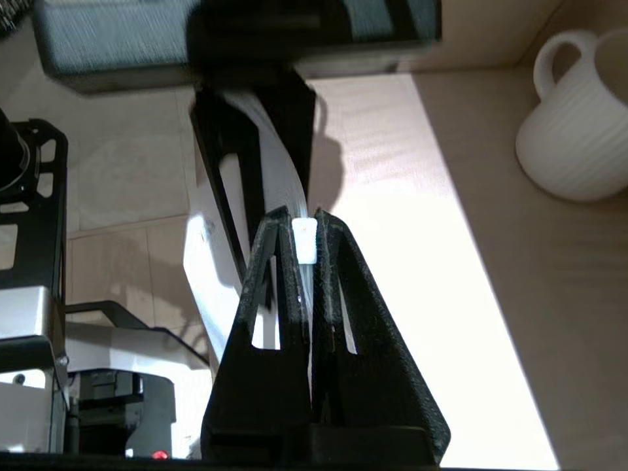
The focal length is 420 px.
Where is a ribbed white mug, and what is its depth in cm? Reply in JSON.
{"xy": [598, 118], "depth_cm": 27.6}
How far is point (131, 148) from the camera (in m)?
1.326
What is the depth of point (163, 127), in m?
1.363
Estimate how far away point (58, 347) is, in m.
0.436
